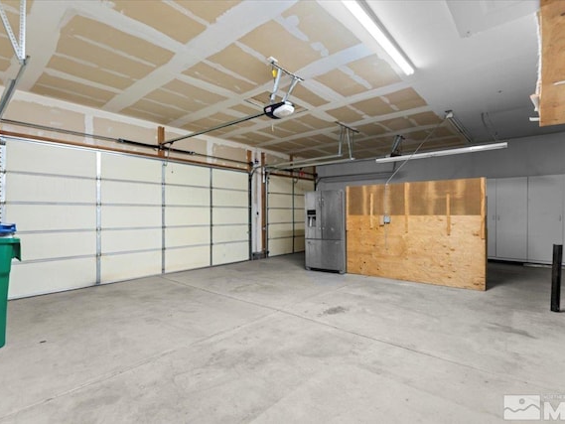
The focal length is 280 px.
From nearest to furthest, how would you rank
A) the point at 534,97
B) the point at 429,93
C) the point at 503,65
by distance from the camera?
the point at 534,97
the point at 503,65
the point at 429,93

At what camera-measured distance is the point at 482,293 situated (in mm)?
4518

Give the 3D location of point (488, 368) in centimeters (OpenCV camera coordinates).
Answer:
(172, 131, 231)

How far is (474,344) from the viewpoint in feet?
9.04

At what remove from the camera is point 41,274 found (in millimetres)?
4812

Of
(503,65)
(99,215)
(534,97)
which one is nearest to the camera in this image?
(534,97)

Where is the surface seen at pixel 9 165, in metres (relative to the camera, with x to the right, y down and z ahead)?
(-4.31, -0.74, 4.54)

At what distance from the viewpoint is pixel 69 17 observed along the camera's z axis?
2.87 m

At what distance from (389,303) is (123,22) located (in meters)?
4.72

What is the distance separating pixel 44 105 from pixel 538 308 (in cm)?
821

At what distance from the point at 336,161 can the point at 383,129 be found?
132cm

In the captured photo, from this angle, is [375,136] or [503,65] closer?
[503,65]

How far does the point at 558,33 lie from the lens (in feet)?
4.80

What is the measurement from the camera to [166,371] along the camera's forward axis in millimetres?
2374

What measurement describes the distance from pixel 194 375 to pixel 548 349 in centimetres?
328

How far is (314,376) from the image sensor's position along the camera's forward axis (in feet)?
7.40

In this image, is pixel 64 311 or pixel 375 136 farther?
pixel 375 136

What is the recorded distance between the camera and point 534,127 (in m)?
6.14

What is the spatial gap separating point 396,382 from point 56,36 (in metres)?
4.80

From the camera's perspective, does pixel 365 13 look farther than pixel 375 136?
No

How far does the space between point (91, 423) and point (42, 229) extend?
14.1 feet

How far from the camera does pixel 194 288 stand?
16.8 feet

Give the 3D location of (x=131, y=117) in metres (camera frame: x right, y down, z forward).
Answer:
(-3.07, -1.93, 5.81)
